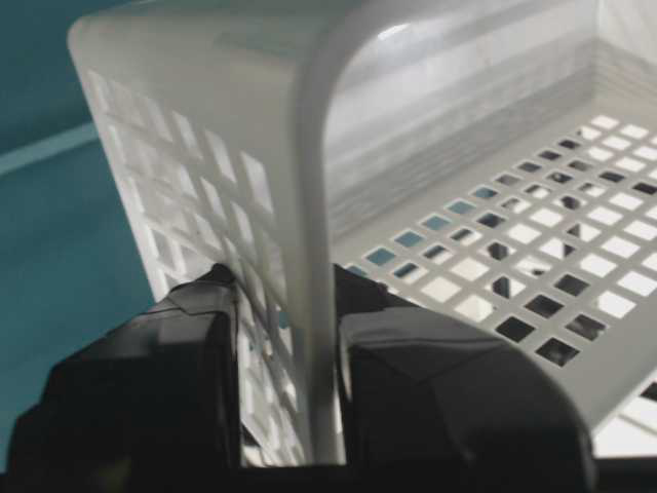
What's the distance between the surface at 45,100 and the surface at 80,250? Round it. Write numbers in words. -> Thirteen centimetres
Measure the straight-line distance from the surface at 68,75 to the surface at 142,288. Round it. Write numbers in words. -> Nineteen centimetres
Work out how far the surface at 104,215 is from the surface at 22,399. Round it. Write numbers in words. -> Sixteen centimetres
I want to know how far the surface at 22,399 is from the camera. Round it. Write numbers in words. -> Fifty-two centimetres
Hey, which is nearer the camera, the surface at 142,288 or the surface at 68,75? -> The surface at 68,75
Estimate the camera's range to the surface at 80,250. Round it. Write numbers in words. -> Fifty-three centimetres
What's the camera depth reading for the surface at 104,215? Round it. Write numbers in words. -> Fifty-four centimetres
